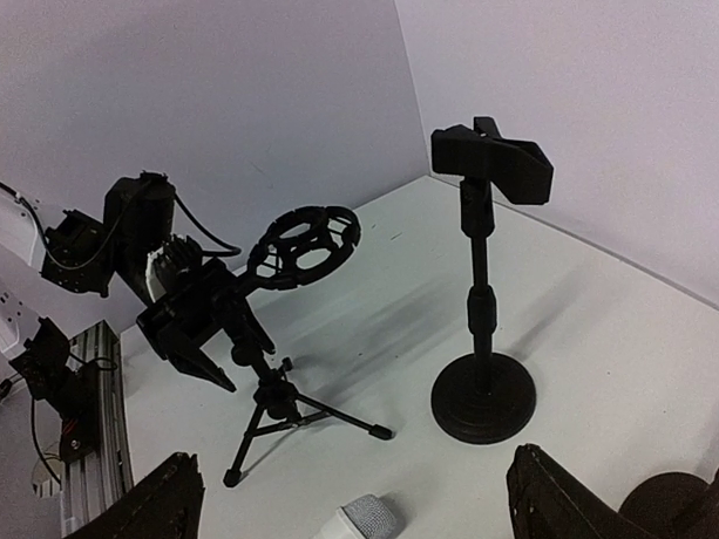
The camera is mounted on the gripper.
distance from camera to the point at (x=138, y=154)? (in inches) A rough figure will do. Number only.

22

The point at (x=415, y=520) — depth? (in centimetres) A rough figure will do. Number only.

31

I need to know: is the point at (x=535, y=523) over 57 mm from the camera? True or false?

True

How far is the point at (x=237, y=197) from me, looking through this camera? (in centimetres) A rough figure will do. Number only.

69

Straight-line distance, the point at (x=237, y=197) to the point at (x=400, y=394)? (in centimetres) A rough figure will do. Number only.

46

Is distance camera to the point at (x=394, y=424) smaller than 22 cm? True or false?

False

